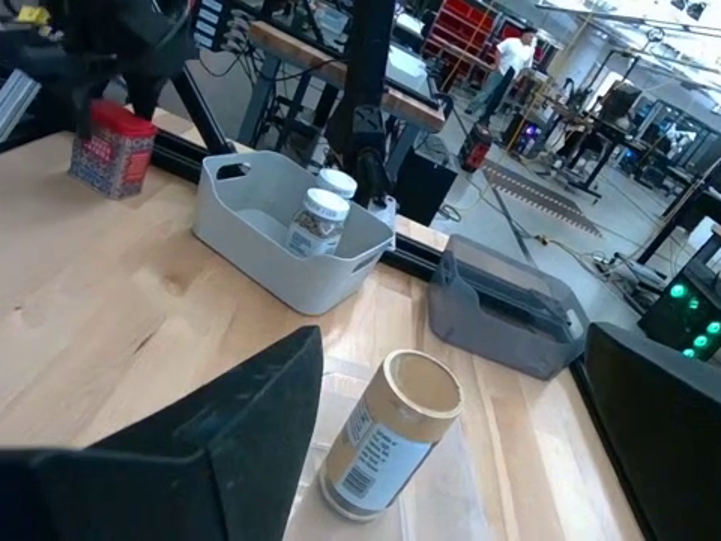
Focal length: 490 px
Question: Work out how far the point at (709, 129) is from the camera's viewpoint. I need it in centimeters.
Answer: 453.9

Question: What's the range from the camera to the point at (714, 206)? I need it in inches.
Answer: 137.7

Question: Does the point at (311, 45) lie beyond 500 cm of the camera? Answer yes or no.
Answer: No.

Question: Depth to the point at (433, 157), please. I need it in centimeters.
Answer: 264.8

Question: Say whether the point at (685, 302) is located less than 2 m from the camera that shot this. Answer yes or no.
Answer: No.

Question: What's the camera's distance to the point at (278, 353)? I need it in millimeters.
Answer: 91

